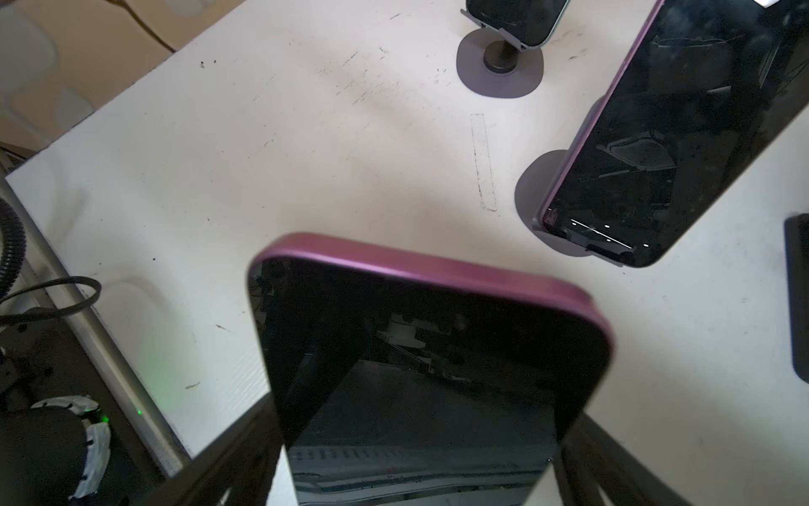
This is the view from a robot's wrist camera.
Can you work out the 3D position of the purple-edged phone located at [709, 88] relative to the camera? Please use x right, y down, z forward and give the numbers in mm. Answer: (130, -65, 125)
